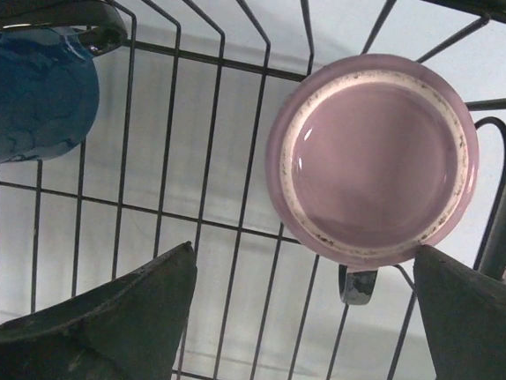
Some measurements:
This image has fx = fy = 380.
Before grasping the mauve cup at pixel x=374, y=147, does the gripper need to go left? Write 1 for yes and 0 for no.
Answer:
0
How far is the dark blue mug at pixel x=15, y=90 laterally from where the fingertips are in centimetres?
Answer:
12.8 centimeters to the left
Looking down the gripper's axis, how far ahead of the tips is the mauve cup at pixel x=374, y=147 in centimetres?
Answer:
2.6 centimeters
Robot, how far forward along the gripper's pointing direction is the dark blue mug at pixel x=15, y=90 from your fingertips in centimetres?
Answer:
6.6 centimeters
